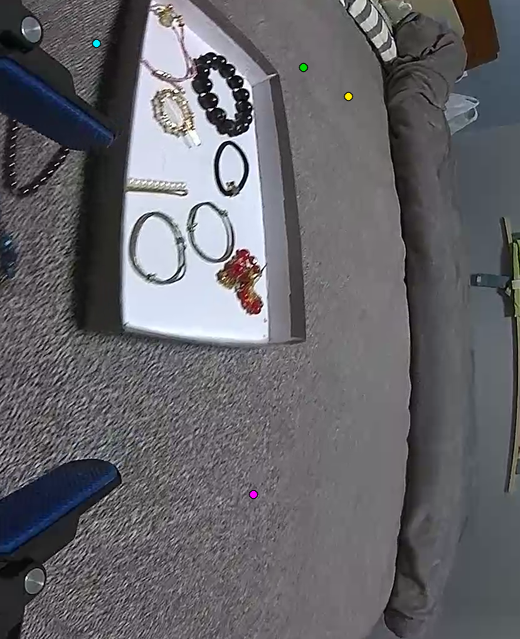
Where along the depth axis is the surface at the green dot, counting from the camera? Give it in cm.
49.6
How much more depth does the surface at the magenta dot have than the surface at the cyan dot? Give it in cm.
11.1
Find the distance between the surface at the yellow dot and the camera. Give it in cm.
66.7
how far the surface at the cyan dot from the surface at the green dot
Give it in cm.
40.6
